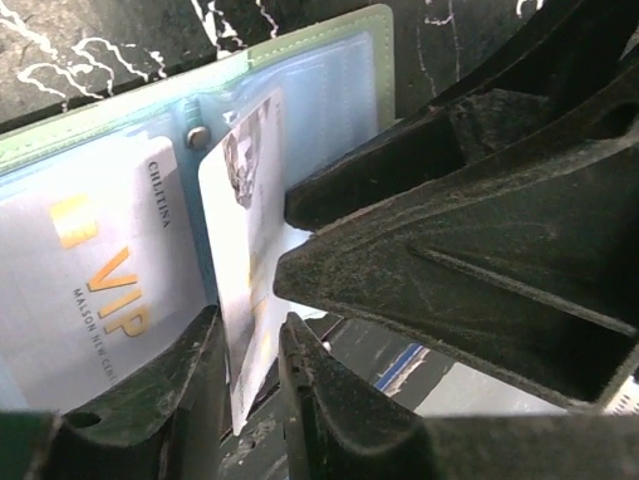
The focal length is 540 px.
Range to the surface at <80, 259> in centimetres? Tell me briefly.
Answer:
12.4 centimeters.
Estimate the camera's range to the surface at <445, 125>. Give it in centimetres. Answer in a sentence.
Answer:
That's 15.7 centimeters.
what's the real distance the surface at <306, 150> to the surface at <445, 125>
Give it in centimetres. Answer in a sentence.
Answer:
It's about 4.1 centimeters.
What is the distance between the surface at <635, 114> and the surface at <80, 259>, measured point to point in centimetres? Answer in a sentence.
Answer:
It comes to 11.8 centimeters.
